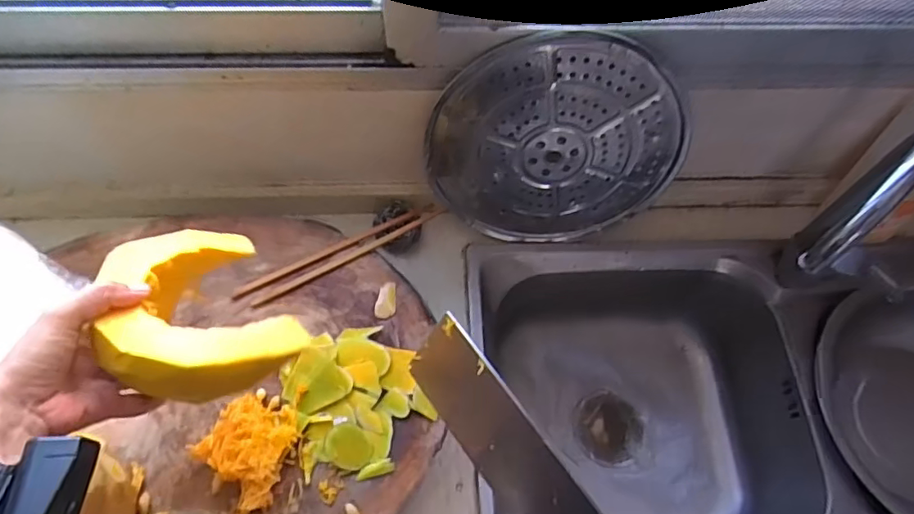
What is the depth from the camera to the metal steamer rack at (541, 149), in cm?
63.1
